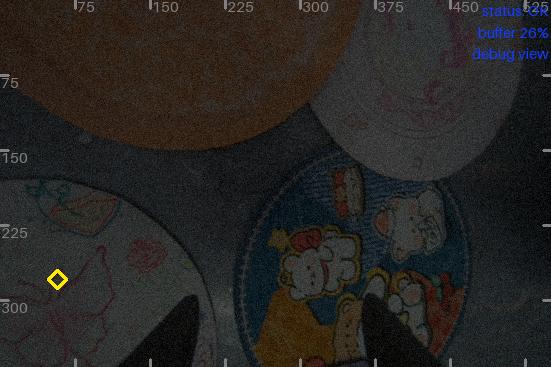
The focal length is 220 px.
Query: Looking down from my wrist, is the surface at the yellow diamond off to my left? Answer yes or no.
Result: Yes
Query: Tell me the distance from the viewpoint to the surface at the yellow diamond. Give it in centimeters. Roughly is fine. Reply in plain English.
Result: In camera coordinates, the surface at the yellow diamond has a depth of 12cm.
